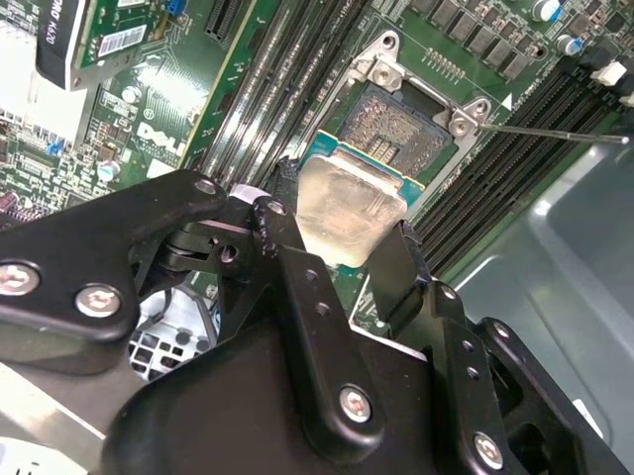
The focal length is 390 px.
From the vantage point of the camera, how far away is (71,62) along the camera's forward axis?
4.60 inches

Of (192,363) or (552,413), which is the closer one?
(192,363)

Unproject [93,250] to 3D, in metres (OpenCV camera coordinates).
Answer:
(-0.039, 0.003, 0.068)

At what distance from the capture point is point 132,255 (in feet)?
0.254

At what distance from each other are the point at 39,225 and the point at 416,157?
0.173m

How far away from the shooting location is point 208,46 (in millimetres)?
177

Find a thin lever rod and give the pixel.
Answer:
(556,134)

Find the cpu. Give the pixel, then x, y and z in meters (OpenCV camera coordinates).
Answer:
(350, 213), at (0.013, -0.008, 0.147)

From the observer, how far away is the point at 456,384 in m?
0.079

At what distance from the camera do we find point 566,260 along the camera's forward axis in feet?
0.619

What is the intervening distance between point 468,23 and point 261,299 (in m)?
0.151

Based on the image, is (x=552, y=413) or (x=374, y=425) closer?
(x=374, y=425)

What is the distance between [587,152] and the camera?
0.203 metres

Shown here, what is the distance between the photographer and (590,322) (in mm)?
164

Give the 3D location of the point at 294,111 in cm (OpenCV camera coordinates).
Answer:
(-1.0, -6.0, 19.1)

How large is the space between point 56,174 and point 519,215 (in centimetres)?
26.0

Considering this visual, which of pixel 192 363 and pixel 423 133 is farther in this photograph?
pixel 423 133

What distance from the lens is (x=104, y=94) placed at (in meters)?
0.189
